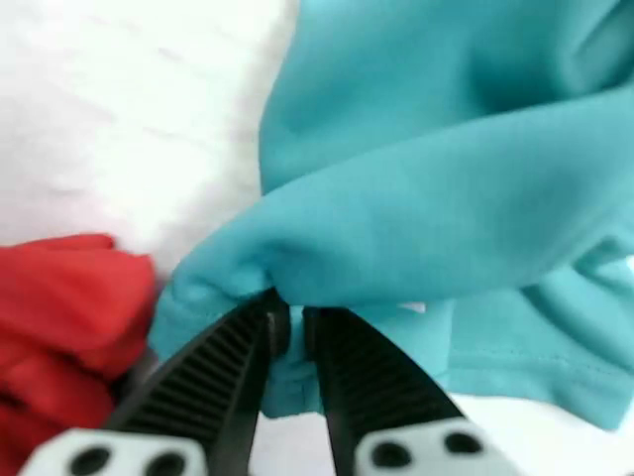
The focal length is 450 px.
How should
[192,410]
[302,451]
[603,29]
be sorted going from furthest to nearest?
[302,451]
[603,29]
[192,410]

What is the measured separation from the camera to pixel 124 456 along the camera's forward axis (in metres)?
0.069

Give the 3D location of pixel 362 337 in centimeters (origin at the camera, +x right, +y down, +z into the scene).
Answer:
(1.1, 2.4, 10.9)

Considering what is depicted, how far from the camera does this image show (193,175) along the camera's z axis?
0.138 metres

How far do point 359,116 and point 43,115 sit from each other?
3.73 inches

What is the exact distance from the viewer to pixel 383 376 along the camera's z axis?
3.72 inches

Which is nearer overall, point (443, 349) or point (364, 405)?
point (364, 405)

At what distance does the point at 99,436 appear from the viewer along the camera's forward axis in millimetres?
73

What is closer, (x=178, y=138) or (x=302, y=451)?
(x=178, y=138)

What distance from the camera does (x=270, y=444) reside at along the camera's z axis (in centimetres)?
17.6

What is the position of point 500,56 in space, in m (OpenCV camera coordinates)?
(0.047, -0.046, 0.115)

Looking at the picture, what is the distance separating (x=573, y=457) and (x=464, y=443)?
0.410 feet

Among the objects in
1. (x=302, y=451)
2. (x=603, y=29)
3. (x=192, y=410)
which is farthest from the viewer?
(x=302, y=451)

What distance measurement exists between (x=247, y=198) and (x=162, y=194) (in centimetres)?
2.7

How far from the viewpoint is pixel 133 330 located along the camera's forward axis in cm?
12.6

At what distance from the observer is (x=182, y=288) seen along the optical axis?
12.6cm

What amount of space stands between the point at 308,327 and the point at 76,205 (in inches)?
3.39

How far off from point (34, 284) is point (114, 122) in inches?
2.09

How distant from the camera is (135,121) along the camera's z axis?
5.23 inches

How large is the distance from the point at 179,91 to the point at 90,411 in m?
0.090

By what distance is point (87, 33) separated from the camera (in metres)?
0.125

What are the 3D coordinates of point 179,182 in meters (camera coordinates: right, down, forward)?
(-0.043, -0.017, 0.139)
